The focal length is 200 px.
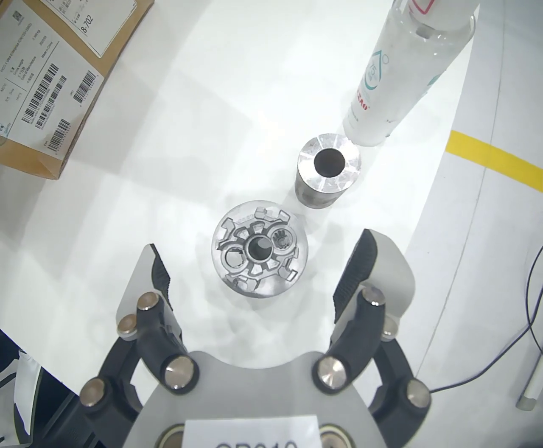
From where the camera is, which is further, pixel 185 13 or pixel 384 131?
pixel 185 13

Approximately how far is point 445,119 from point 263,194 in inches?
7.00

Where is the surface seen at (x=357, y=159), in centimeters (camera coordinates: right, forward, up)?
(5.3, 12.1, 3.9)

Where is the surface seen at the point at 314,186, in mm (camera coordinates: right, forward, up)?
(28, 124, 23)

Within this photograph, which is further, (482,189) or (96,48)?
(482,189)

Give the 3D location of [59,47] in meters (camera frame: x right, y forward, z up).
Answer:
(-0.172, 0.145, 0.148)

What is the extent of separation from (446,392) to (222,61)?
1.093 metres

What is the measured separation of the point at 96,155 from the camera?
20.9cm

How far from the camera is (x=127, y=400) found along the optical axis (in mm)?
63

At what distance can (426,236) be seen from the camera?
0.719m

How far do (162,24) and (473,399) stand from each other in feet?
4.158

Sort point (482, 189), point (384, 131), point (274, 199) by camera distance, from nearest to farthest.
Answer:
point (384, 131)
point (274, 199)
point (482, 189)

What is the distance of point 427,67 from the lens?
0.088 meters

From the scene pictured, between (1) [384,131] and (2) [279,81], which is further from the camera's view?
(2) [279,81]

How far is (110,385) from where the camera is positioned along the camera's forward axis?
6.4cm

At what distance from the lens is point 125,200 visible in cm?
20.2

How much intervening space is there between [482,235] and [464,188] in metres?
0.181

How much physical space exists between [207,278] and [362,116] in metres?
0.181

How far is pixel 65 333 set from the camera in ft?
0.661

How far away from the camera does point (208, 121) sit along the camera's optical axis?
0.644 ft

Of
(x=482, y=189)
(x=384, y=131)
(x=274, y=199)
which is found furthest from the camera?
(x=482, y=189)

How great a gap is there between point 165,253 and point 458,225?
94.8 centimetres

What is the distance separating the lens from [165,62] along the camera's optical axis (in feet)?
0.674
